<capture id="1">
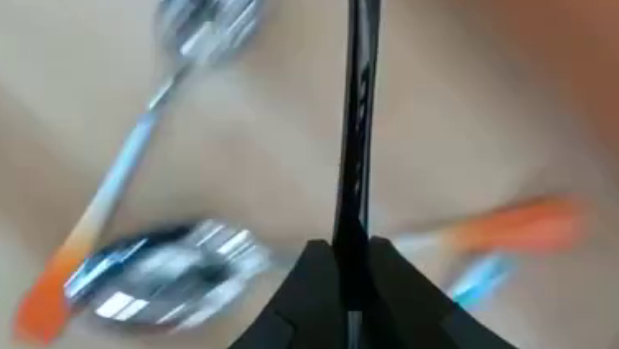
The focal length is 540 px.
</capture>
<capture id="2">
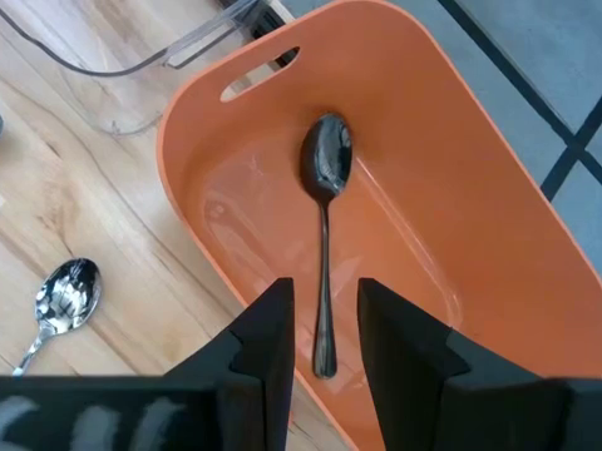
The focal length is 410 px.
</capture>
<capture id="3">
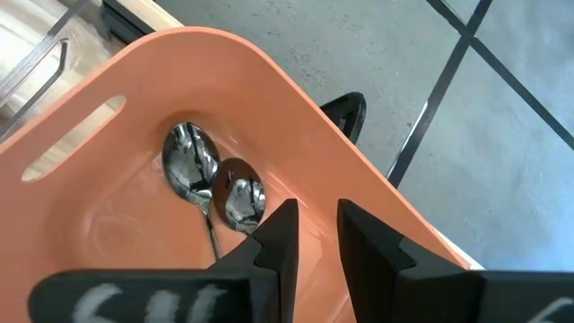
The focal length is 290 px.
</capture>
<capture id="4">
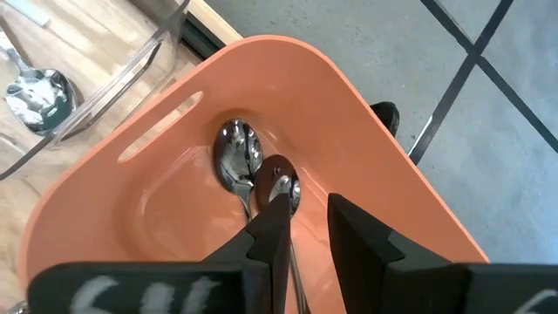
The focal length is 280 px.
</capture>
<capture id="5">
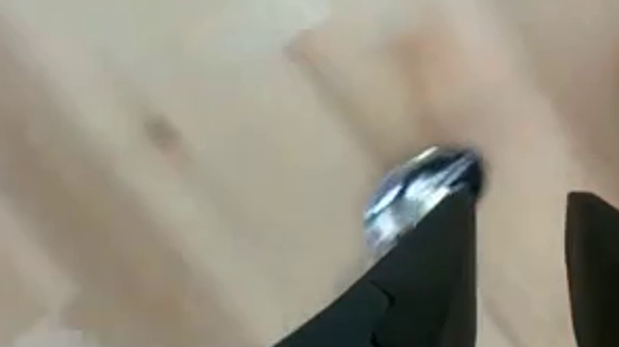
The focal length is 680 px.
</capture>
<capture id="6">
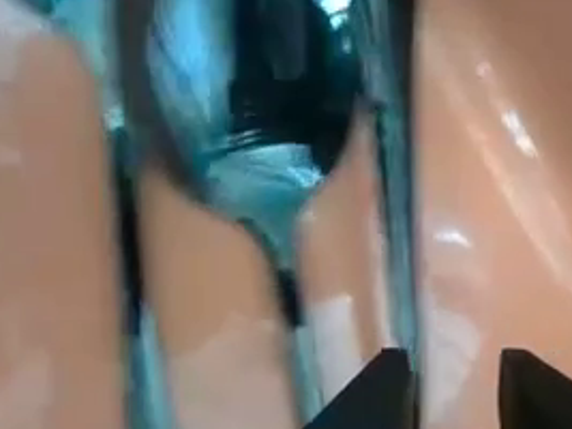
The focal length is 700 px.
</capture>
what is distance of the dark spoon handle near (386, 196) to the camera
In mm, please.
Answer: About 145 mm.
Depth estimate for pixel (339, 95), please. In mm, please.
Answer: That's 138 mm.
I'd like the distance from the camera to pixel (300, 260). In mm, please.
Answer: That's 144 mm.
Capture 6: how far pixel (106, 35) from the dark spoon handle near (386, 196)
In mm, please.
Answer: The distance is about 61 mm.
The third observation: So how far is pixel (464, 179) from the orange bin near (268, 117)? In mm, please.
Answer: The distance is about 1506 mm.
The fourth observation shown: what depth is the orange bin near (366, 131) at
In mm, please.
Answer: The orange bin near (366, 131) sits about 182 mm away.
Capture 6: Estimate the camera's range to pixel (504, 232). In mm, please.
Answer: Pixel (504, 232) sits about 153 mm away.
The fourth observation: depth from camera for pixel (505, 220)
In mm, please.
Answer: Pixel (505, 220) sits about 1484 mm away.
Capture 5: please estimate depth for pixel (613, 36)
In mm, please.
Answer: Roughly 235 mm.
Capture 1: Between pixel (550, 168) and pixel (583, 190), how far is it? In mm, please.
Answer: The distance is about 19 mm.
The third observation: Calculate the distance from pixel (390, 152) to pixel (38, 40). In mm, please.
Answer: Estimated: 1253 mm.
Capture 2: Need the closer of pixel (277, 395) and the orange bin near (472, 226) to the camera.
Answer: The closer one is pixel (277, 395).
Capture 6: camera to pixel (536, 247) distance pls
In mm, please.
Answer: 155 mm from the camera.
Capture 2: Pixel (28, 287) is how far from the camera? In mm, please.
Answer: The depth is 253 mm.
